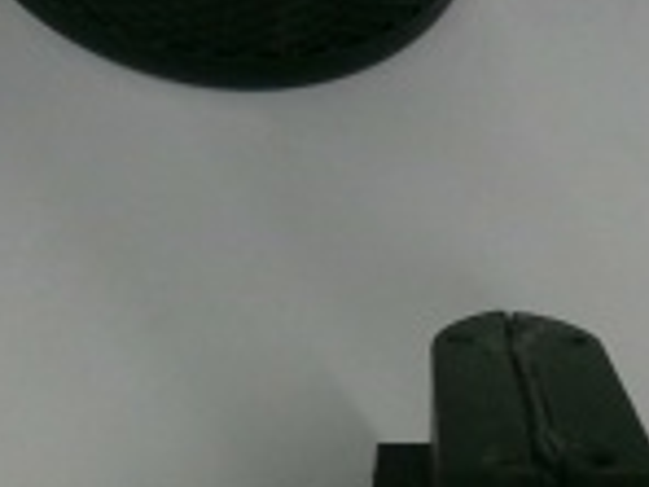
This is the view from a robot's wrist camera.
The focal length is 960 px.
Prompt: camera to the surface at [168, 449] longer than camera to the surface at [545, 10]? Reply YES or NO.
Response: NO

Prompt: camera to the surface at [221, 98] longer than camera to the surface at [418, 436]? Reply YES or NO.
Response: YES

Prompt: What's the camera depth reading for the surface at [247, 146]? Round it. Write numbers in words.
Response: fourteen centimetres

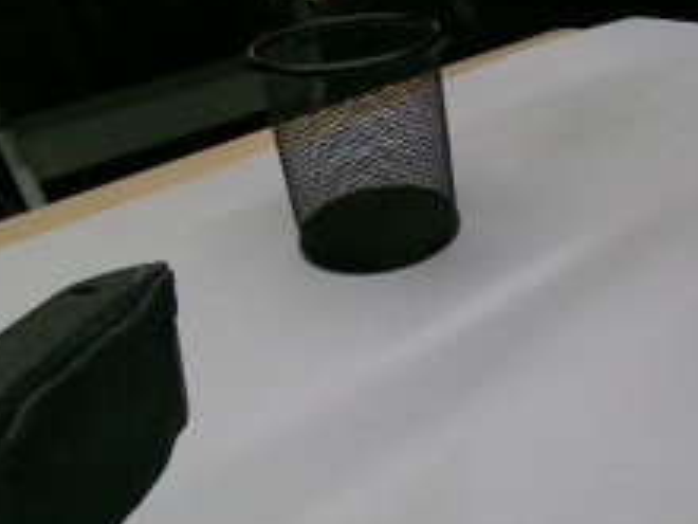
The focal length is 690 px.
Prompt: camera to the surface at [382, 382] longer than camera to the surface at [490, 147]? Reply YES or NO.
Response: NO

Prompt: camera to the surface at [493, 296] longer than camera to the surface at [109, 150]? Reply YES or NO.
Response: NO

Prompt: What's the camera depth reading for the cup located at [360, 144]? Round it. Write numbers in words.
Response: thirty centimetres

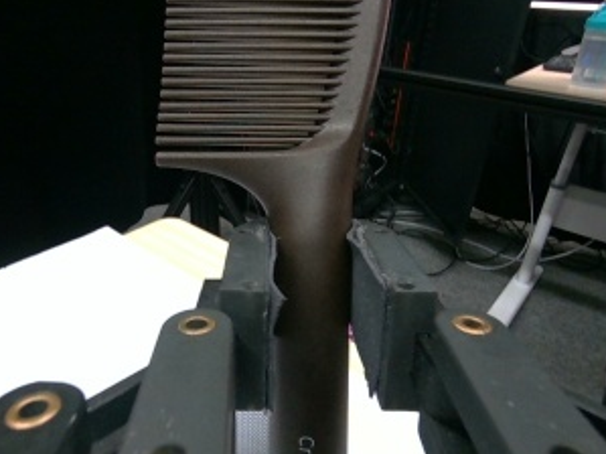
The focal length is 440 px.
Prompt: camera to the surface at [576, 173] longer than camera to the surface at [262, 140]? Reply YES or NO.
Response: YES

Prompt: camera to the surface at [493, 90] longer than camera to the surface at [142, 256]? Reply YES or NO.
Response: YES

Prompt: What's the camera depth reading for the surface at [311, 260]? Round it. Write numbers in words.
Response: nine centimetres

